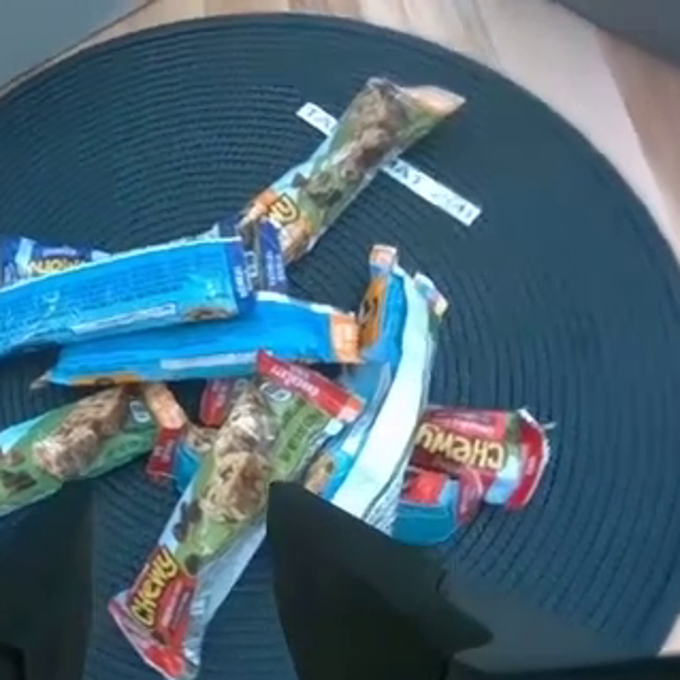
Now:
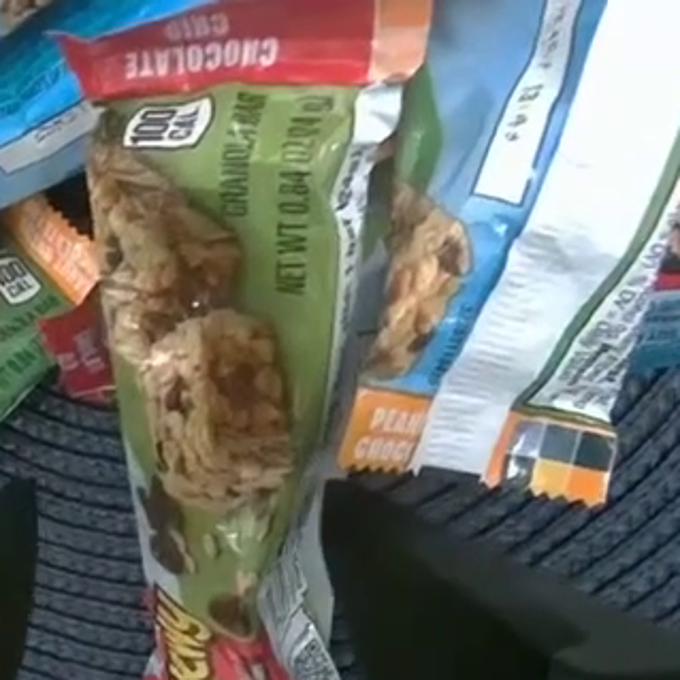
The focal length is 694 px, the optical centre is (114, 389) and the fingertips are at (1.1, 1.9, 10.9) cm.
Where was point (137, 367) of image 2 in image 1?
[217, 458]
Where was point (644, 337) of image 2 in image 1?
[397, 518]
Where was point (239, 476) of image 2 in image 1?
[230, 510]
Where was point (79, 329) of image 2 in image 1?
[171, 438]
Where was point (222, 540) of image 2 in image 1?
[209, 532]
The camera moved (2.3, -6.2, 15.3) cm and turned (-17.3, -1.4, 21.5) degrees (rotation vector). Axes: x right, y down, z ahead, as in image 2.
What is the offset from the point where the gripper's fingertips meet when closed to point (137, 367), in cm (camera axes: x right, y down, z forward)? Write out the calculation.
Same point in image 1: (217, 458)
Lens distortion: small
Corrected for the turn = (217, 458) rotated by (17.3, 1.4, -21.5) degrees = (216, 203)
Disparity in y = 203 − 367 = -164 px
Pixels from centre = 203 − 389 = -186 px
Depth = (focal length × move down − pixels from centre × move ahead) / disparity = (694 × (-6.2) − (-186) × 15.3) / (-164) = (-4302.8 − (-2845.8)) / (-164) = -1457 / (-164) = 8.9 cm
Right of the camera = (x − centre x) × depth / focal length = (137 − 114) × 8.9 / 694 = 0.3 cm
Down from the camera = (y − centre y) × depth / focal length = (367 − 389) × 8.9 / 694 = -0.3 cm
Offset = (right, down, depth) − fingertips = (0.3, -0.3, 8.9) − (1.1, 1.9, 10.9) = (-0.8, -2.2, -2.0) cm
Would the fingertips close on that exact spot? no
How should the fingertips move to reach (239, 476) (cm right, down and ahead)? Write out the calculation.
Same point in image 1: (230, 510)
Lens distortion: small
Corrected for the turn = (230, 510) rotated by (17.3, 1.4, -21.5) degrees = (245, 249)
Disparity in y = 249 − 476 = -227 px
Pixels from centre = 249 − 389 = -140 px
Depth = (focal length × move down − pixels from centre × move ahead) / disparity = (694 × (-6.2) − (-140) × 15.3) / (-227) = (-4302.8 − (-2142)) / (-227) = -2160.8 / (-227) = 9.5 cm
Right of the camera = (x − centre x) × depth / focal length = (239 − 114) × 9.5 / 694 = 1.7 cm
Down from the camera = (y − centre y) × depth / focal length = (476 − 389) × 9.5 / 694 = 1.2 cm
Offset = (right, down, depth) − fingertips = (1.7, 1.2, 9.5) − (1.1, 1.9, 10.9) = (0.6, -0.7, -1.4) cm
Would the fingertips close on that exact spot? maybe
